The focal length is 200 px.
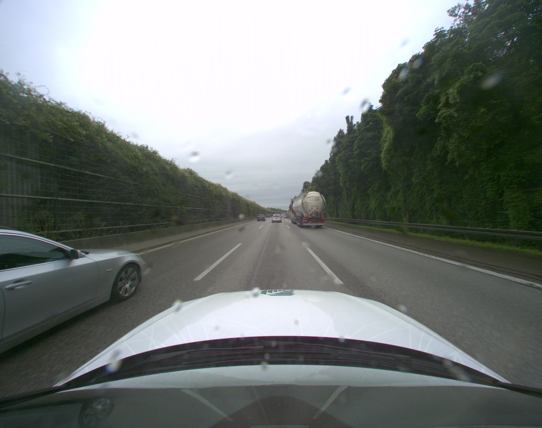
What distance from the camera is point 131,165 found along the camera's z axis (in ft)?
30.6

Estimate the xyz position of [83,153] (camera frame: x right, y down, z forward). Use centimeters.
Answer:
(-668, -204, 710)

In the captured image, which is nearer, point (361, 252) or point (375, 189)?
point (361, 252)

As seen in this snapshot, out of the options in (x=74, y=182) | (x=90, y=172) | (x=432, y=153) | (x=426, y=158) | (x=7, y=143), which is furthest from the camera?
(x=426, y=158)

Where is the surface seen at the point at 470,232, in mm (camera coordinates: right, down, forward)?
(9600, 941, 9953)

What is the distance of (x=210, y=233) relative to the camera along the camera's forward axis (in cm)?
1626

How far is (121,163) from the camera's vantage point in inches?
334

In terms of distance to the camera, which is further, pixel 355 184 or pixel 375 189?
pixel 355 184

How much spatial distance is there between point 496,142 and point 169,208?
17066 mm

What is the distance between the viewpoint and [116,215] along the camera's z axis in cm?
872

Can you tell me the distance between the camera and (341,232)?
1616cm

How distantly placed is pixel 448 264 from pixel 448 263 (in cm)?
34

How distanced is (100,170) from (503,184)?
17626mm

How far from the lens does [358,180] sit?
80.2 feet

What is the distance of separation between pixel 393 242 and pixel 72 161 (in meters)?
13.6

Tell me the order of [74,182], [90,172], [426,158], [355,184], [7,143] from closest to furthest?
[7,143] → [74,182] → [90,172] → [426,158] → [355,184]

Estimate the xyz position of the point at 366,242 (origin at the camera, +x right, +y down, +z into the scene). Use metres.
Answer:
(4.61, 1.50, 10.25)

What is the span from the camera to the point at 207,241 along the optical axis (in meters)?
11.3

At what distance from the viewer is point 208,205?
65.3ft

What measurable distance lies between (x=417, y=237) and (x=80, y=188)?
16507 mm

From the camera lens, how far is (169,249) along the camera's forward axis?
352 inches

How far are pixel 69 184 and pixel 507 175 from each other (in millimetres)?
17577
